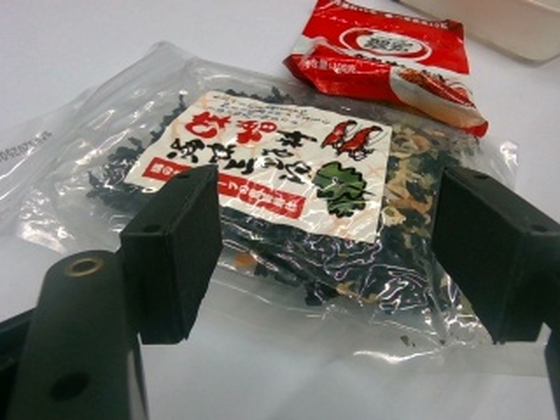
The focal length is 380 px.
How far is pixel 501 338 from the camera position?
0.079 meters

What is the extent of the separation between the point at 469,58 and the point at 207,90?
0.874 ft

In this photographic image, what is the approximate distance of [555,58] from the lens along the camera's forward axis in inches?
15.01

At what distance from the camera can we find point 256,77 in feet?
0.900

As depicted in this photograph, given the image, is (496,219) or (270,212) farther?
(270,212)

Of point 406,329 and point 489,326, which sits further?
point 406,329

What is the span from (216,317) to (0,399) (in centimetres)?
9.9

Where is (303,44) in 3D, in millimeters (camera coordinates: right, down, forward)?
(21, -144, 329)

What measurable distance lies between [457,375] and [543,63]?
36.5 cm

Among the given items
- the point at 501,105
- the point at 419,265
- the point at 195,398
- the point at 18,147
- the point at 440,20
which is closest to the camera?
the point at 195,398

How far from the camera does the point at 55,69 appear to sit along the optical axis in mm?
278

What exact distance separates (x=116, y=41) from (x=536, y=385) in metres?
0.360

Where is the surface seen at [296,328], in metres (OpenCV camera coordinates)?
(0.007, 0.049, 0.159)

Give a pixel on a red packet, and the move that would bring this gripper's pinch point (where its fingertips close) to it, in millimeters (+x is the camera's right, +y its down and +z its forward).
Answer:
[387, 48], offset (90, -148, 244)

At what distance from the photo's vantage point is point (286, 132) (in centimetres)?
21.7

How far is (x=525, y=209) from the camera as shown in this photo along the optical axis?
0.079 meters

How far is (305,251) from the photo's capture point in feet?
0.530

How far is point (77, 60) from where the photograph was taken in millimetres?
290
